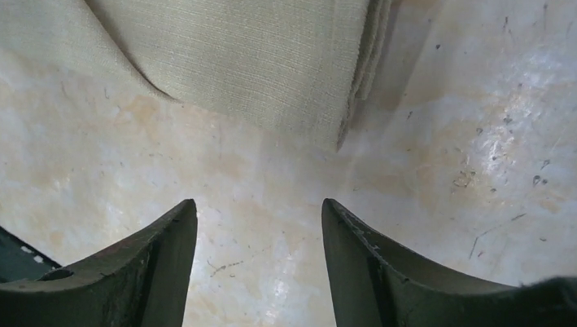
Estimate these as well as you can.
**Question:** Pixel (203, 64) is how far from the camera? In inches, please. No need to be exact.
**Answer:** Approximately 7 inches.

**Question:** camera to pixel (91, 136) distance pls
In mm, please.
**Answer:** Approximately 229 millimeters.

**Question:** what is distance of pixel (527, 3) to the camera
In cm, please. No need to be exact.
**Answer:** Approximately 13 centimeters.

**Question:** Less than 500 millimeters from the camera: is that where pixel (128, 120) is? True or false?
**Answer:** True.

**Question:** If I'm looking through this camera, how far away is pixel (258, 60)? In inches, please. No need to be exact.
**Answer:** Approximately 6 inches.

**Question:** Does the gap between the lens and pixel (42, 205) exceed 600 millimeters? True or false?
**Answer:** False.

